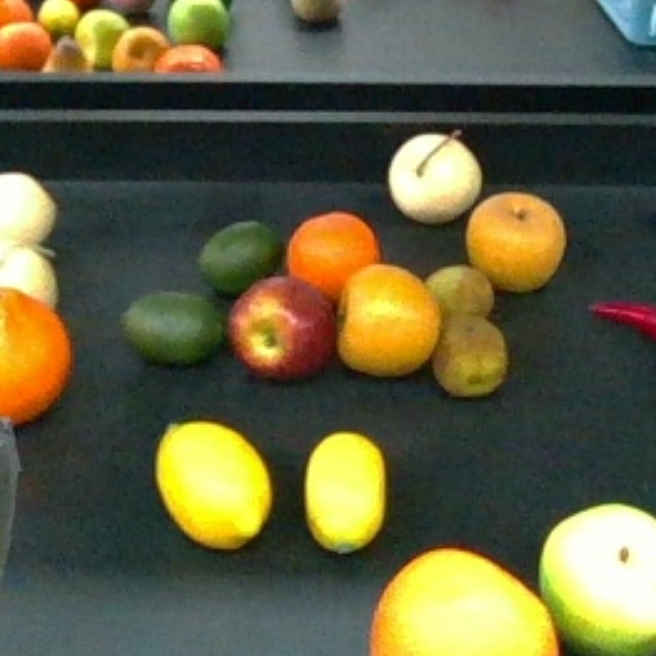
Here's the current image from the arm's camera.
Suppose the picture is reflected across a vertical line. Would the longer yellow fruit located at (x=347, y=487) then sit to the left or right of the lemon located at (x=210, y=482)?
Left.
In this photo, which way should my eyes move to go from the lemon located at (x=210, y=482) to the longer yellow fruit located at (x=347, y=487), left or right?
Right.
